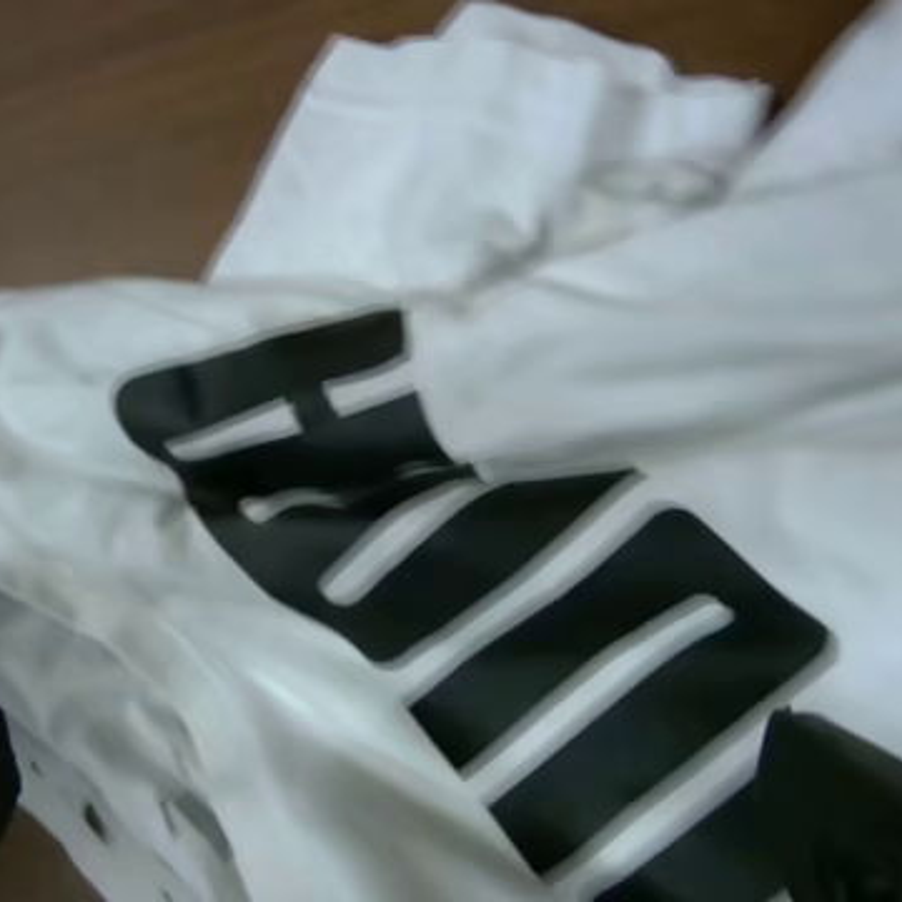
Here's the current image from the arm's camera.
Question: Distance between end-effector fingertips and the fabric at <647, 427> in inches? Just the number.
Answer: 4.8

